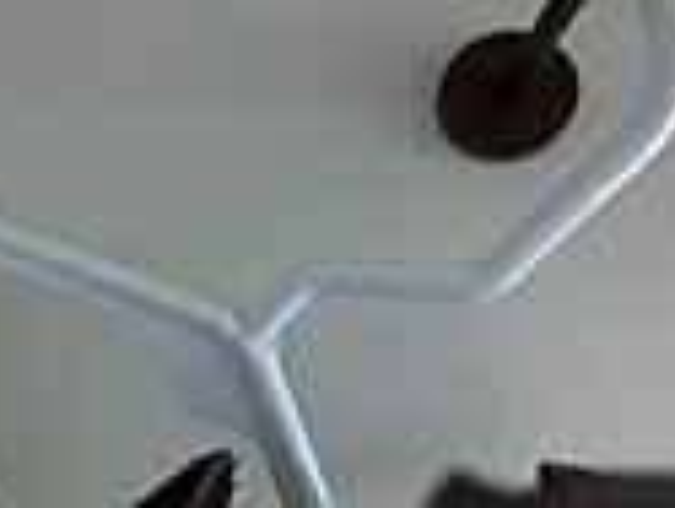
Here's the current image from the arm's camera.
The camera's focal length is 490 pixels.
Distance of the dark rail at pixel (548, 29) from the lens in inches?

approximately 5.1 inches

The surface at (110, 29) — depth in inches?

approximately 6.8 inches

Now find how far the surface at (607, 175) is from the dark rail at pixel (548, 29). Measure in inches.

approximately 2.1 inches

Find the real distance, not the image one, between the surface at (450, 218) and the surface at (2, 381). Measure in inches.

approximately 6.5 inches

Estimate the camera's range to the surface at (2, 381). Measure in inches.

approximately 6.3 inches

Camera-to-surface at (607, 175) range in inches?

approximately 6.2 inches

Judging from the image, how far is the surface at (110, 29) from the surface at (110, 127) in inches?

approximately 1.5 inches

